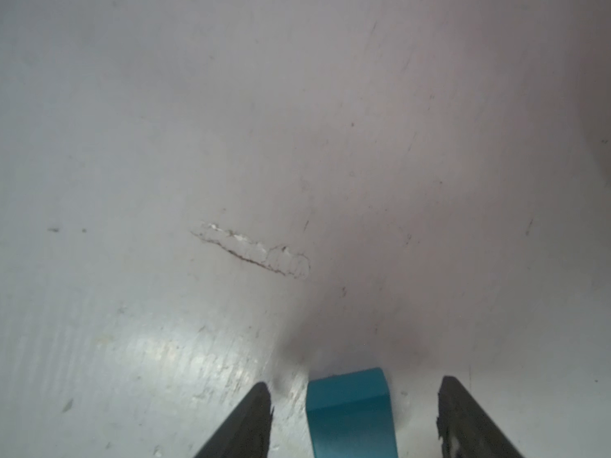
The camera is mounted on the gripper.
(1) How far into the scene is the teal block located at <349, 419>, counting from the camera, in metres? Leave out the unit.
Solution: 0.082
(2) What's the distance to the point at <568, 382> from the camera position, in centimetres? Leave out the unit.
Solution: 9.4
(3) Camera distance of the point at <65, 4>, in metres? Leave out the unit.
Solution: 0.092
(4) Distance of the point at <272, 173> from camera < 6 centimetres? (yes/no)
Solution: No
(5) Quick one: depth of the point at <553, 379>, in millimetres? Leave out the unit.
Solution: 94
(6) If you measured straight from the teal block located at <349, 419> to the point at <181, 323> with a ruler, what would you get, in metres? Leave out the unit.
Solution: 0.064
